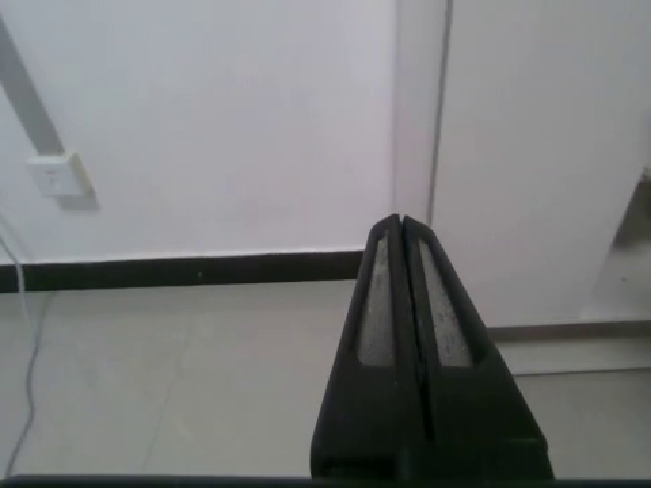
Operator: Which of these is closer to the viewer: the spot at (483, 300) or the spot at (532, 335)?
Robot: the spot at (483, 300)
Operator: Which of these is closer to the viewer: the spot at (16, 237) or the spot at (475, 212)?
Robot: the spot at (475, 212)
Operator: What's the depth of the spot at (594, 374) in this frame (mm)?
Robot: 668 millimetres
Operator: What is the distance between the spot at (16, 237) and the spot at (483, 300), measured point to point (mm)?
Robot: 761 millimetres
Operator: Depth of the spot at (195, 65) from the viewer (mm)?
Robot: 620 millimetres
Operator: Where along the depth axis is the spot at (628, 372), counting from the camera (mm)?
Robot: 667 millimetres
Operator: How far is the spot at (628, 372) away from the spot at (195, 65) (mm)?
Robot: 807 millimetres
